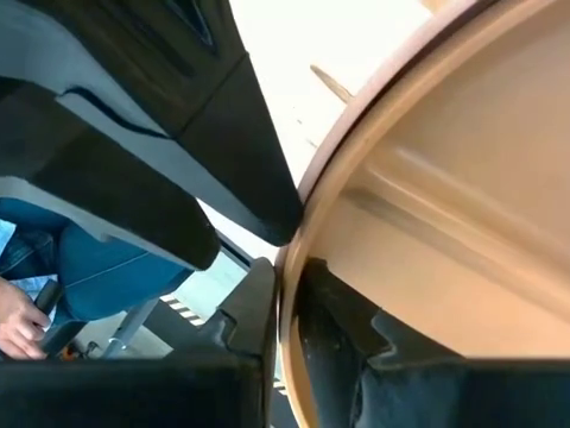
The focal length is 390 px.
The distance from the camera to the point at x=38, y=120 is 4 in.
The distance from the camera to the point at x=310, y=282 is 4 in.
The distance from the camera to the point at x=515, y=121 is 4 in.
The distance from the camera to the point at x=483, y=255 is 4 in.
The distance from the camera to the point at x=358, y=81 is 7 in.
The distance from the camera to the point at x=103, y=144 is 4 in.
